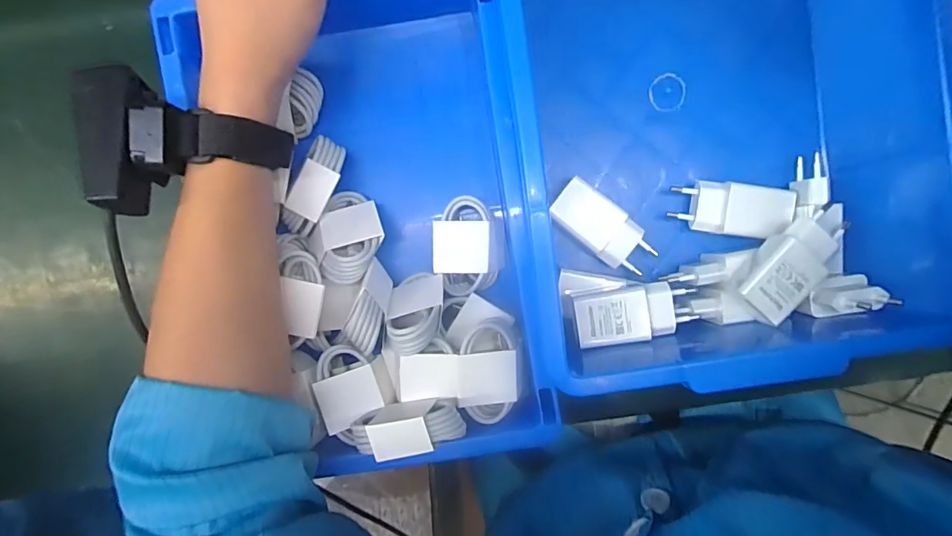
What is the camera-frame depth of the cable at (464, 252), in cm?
34.3
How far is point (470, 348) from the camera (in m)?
0.309
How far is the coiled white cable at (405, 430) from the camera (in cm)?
30.0
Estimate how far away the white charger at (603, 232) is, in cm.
34.1
